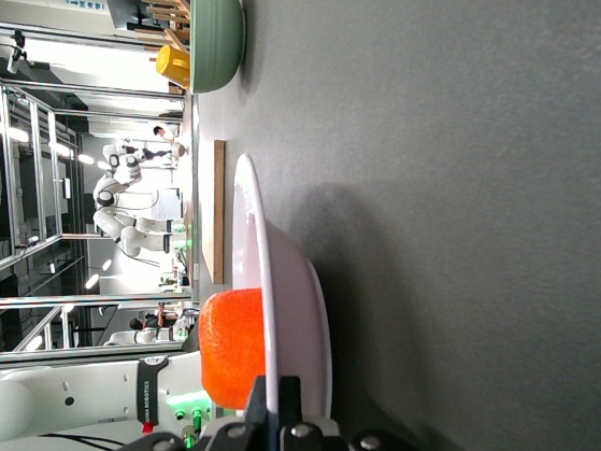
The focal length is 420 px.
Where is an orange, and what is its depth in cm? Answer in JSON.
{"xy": [231, 347], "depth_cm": 20.1}
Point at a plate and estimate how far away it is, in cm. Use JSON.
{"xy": [296, 312], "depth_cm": 16.6}
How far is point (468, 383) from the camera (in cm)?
11.1
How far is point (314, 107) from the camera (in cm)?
23.1
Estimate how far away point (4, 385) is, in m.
0.641
